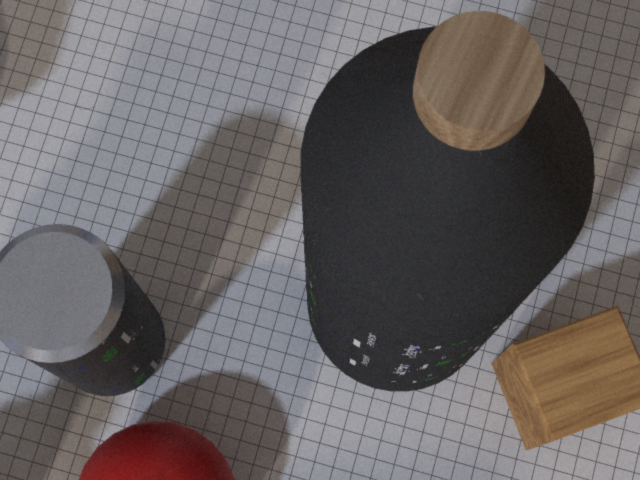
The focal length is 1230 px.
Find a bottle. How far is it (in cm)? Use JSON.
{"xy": [437, 196], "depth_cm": 32.2}
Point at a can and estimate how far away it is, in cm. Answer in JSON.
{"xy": [77, 311], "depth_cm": 45.6}
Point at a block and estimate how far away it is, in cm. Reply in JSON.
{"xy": [570, 377], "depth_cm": 51.8}
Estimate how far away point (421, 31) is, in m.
0.368
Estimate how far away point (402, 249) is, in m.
0.341
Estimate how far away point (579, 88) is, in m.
0.617
